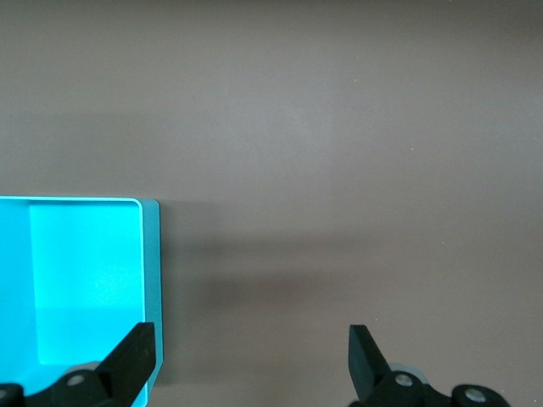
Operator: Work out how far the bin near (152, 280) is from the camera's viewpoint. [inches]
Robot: That's 20.6 in.
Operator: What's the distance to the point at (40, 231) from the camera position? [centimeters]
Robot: The camera is 56.2 cm from the point at (40, 231).
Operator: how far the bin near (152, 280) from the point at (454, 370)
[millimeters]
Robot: My estimate is 571 mm.
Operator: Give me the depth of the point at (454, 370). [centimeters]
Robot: I'd say 60.9 cm.
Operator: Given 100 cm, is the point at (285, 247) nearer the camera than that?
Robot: yes
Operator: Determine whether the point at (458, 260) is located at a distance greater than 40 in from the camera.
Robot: no
